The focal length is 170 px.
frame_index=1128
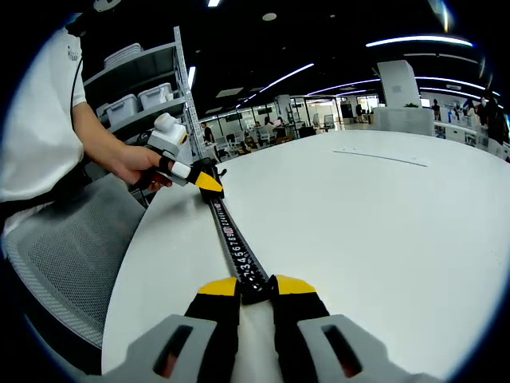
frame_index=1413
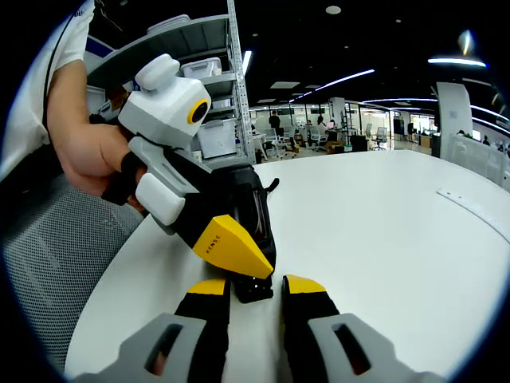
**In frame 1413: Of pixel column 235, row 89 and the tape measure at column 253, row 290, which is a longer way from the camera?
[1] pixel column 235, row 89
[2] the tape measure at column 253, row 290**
1

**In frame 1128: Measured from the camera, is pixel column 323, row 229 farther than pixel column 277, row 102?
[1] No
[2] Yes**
1

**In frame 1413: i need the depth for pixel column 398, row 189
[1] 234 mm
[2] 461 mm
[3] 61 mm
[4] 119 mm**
1

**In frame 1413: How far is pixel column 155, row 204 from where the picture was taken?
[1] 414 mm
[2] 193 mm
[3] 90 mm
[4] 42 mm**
3

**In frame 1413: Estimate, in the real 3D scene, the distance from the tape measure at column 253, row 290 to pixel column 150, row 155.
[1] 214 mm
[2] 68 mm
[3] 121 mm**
3

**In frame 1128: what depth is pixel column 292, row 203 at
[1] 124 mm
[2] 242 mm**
2

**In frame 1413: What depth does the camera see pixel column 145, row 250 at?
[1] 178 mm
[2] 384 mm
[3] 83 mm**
1

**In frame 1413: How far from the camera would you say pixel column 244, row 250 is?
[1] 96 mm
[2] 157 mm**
1

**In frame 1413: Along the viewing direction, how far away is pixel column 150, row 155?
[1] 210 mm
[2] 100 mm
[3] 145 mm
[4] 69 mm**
2

